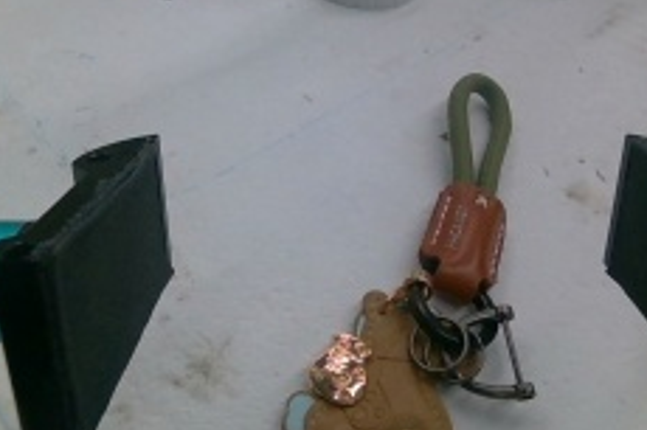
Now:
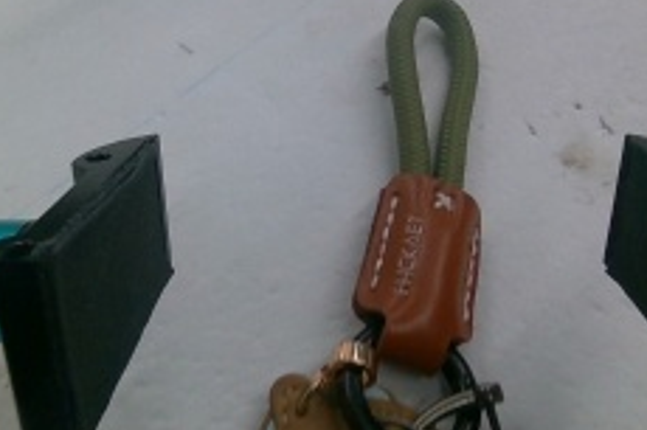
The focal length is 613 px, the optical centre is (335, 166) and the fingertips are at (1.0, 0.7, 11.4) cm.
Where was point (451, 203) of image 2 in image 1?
[487, 203]
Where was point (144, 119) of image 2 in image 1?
[278, 139]
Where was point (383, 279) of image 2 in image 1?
[440, 240]
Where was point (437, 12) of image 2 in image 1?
[484, 90]
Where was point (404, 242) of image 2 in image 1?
[454, 220]
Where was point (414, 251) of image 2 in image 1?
[461, 226]
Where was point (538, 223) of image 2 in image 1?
[547, 229]
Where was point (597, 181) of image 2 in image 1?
[592, 209]
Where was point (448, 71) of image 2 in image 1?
[489, 130]
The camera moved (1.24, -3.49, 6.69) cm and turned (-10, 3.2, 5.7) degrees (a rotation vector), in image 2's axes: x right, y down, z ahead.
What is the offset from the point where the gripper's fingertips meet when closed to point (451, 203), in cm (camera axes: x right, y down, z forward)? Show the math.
In image 1: (487, 203)
Lens distortion: small
Without the rotation = (487, 203) rotated by (10, -3.2, -5.7) degrees = (450, 82)
Parallax in y = 82 - 203 = -121 px
Pixels from centre = 82 - 166 = -84 px
Depth = (focal length * move down - pixels from centre * move ahead) / parallax = (613 * (-3.49) - (-84) * 6.69) / (-121) = (-2139.37 - (-561.96)) / (-121) = -1577.41 / (-121) = 13.0 cm
Right of the camera = (x - centre x) * depth / focal length = (451 - 335) * 13.0 / 613 = 2.5 cm
Down from the camera = (y - centre y) * depth / focal length = (203 - 166) * 13.0 / 613 = 0.8 cm
Offset = (right, down, depth) - fingertips = (2.5, 0.8, 13.0) - (1.0, 0.7, 11.4) = (1.5, 0.1, 1.6) cm
If I closed now, would that point be between the fingertips? no
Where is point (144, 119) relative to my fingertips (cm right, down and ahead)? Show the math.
In image 1: (278, 139)
Lens distortion: small
Without the rotation = (278, 139) rotated by (10, -3.2, -5.7) degrees = (234, 37)
Parallax in x = 234 - 144 = 90 px
Pixels from centre = 234 - 335 = -101 px
Depth = (focal length * move right - pixels from centre * move ahead) / parallax = (613 * 1.24 - (-101) * 6.69) / 90 = (760.12 - (-675.69)) / 90 = 1435.81 / 90 = 16.0 cm
Right of the camera = (x - centre x) * depth / focal length = (144 - 335) * 16.0 / 613 = -5.0 cm
Down from the camera = (y - centre y) * depth / focal length = (119 - 166) * 16.0 / 613 = -1.2 cm
Offset = (right, down, depth) - fingertips = (-5.0, -1.2, 16.0) - (1.0, 0.7, 11.4) = (-6.0, -1.9, 4.6) cm
If I closed now, would that point be between the fingertips? no
